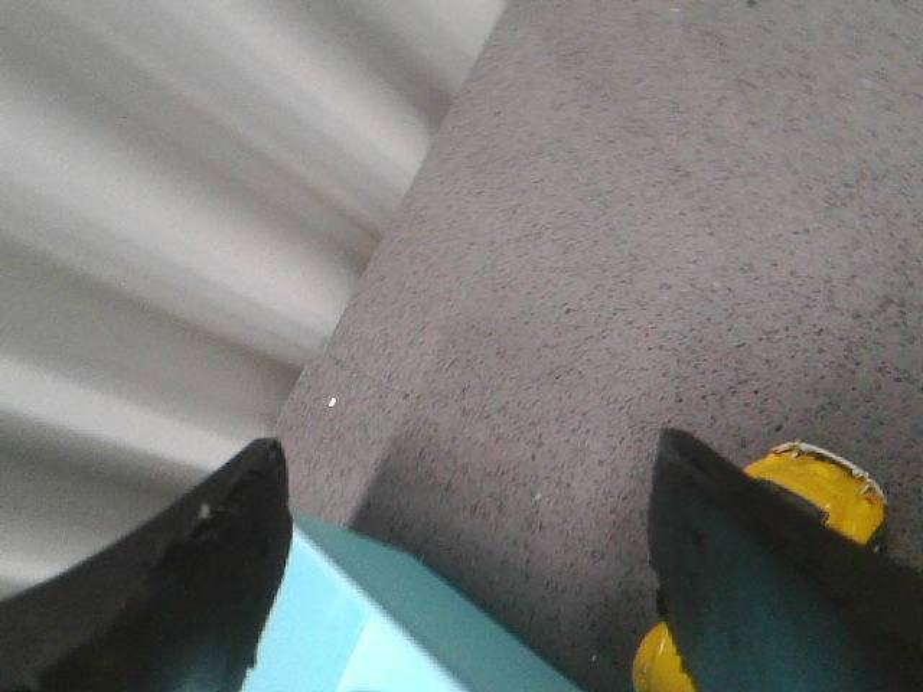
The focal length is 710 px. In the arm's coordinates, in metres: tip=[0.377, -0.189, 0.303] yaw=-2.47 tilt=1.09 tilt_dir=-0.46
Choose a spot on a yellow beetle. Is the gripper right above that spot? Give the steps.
Yellow beetle: at (818, 479)
Spot straight below the gripper: (799, 661)
Gap right in the picture ≈ 0.025 m
Gap up in the picture ≈ 0.051 m
Picture right, in the arm's axes = (cos(yaw), sin(yaw)) = (cos(-2.47), sin(-2.47)) = (-0.783, -0.622)
Picture up, in the arm's axes = (-sin(yaw), cos(yaw)) = (0.622, -0.783)
Move = gap right × picture right + gap up × picture up = 0.025 × (-0.783, -0.622) + 0.051 × (0.622, -0.783) = (0.012, -0.055) m
Target = tip + move = (0.377, -0.189) + (0.012, -0.055) = (0.389, -0.244) m
Length of the move = √(0.012² + (-0.055)²) = 0.056 m
Lined up (within 0.02 m)? 0.056 ≥ 0.02, so no
